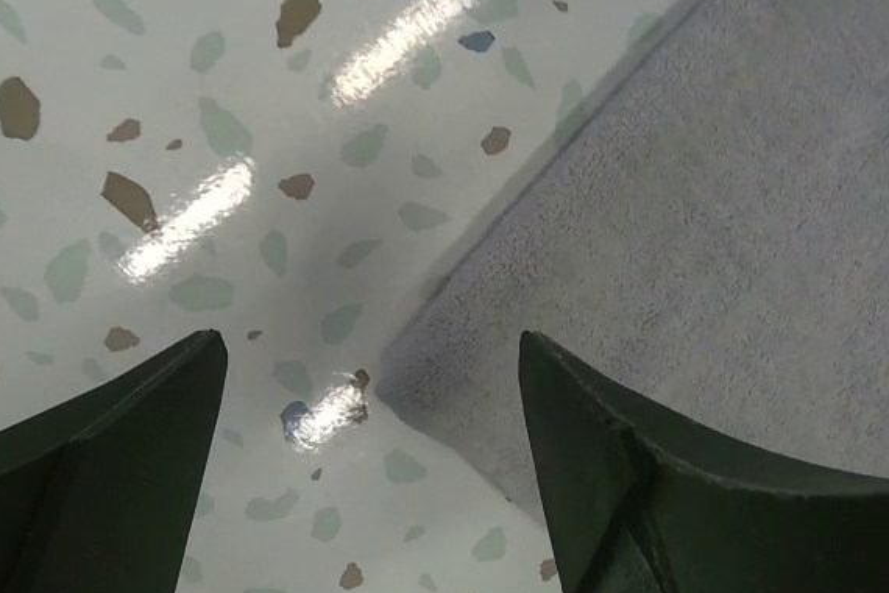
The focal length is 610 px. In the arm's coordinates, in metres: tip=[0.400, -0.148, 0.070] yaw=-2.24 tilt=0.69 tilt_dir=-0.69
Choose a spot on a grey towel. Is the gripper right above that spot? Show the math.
Grey towel: pixel (702, 245)
Where the gripper would land: (374, 290)
Gap right in the image ≈ 0.113 m
Gap up in the image ≈ 0.014 m
Image right, in the arm's axes = (cos(yaw), sin(yaw)) = (cos(-2.24), sin(-2.24)) = (-0.620, -0.784)
Image up, in the arm's axes = (-sin(yaw), cos(yaw)) = (0.784, -0.620)
Move = gap right × image right + gap up × image up = 0.113 × (-0.620, -0.784) + 0.014 × (0.784, -0.620) = (-0.059, -0.097) m
New position = tip + move = (0.400, -0.148) + (-0.059, -0.097) = (0.341, -0.245) m
Length of the move = √((-0.059)² + (-0.097)²) = 0.114 m
Lined up (within 0.02 m)? 0.114 ≥ 0.02, so no
